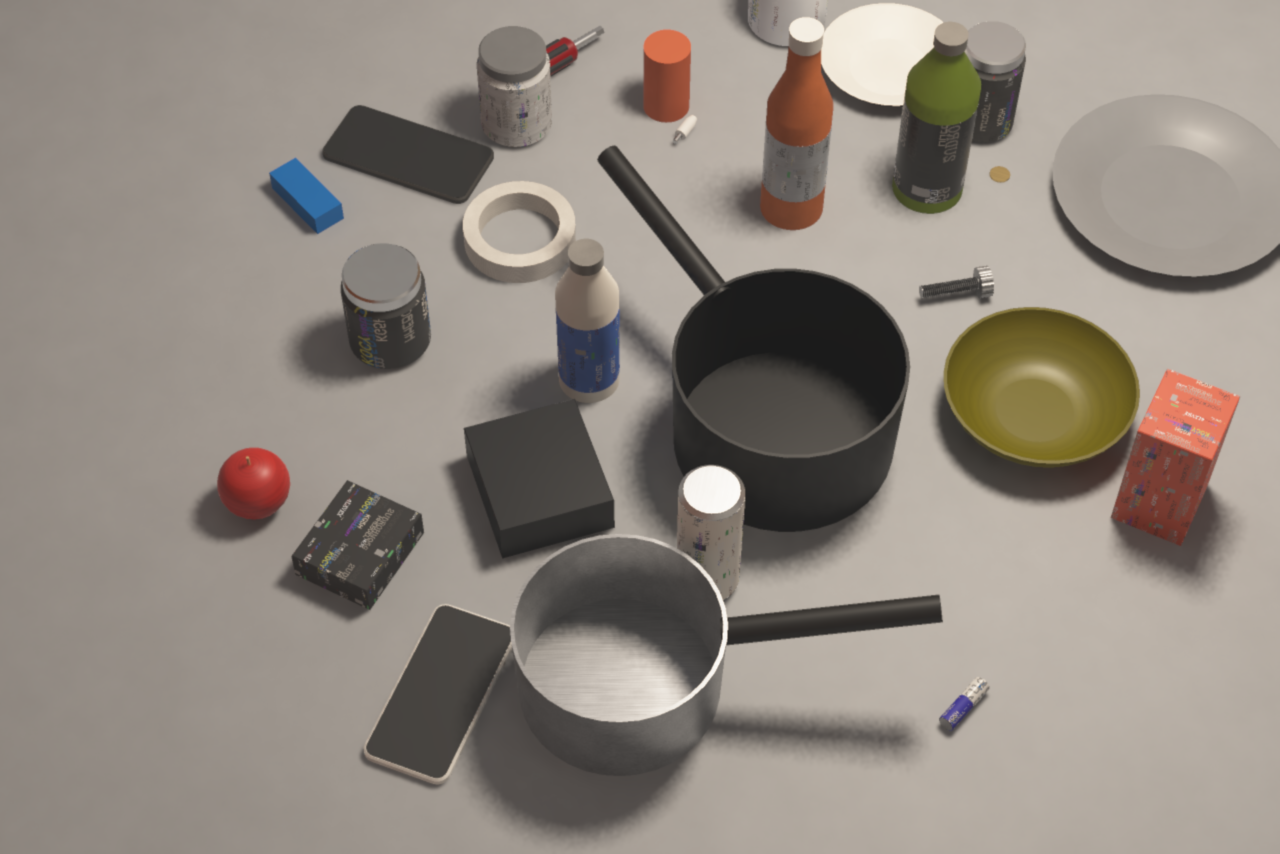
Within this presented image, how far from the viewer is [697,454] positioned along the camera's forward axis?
1.888 m

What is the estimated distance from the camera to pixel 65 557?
1.901 metres

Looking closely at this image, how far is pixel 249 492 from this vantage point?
74.09 inches

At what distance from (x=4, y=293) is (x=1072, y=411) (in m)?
0.979

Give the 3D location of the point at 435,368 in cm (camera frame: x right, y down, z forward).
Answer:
(-18.4, -5.3, 201.9)

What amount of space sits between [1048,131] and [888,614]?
66.2 cm

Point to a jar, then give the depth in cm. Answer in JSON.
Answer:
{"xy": [996, 77], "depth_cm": 210.4}

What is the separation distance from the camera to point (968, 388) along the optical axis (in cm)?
199.0

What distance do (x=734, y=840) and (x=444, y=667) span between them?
10.91 inches

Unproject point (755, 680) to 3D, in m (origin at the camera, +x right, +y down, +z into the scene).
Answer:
(0.094, 0.207, 1.833)

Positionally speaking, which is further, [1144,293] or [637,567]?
[1144,293]

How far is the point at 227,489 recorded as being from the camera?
1.887 metres

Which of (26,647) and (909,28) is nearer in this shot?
(26,647)

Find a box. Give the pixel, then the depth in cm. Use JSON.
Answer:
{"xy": [358, 544], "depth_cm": 187.3}

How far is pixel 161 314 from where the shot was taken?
2.055 meters

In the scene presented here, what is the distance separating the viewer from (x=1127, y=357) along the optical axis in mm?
1973

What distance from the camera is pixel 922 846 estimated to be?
5.733 ft

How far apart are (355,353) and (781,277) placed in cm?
39.0

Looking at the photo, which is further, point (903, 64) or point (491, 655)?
point (903, 64)
